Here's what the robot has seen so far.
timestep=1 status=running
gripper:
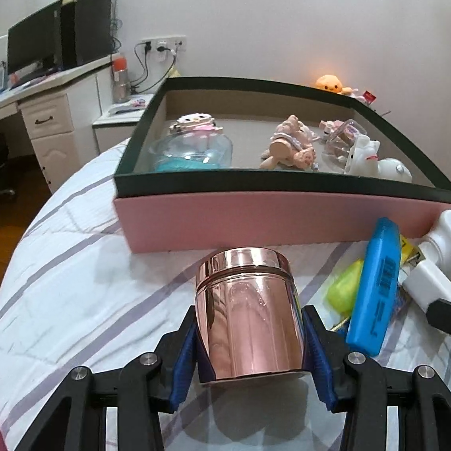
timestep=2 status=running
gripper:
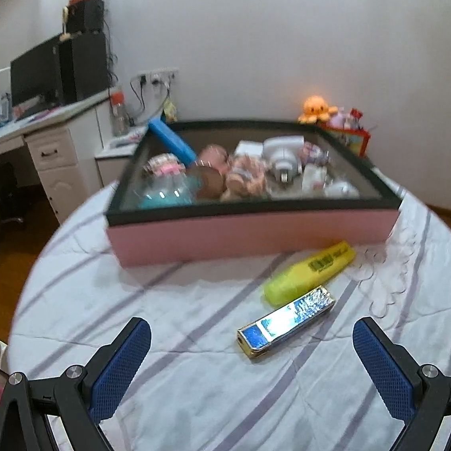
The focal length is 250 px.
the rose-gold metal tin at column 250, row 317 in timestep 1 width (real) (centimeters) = 4.2
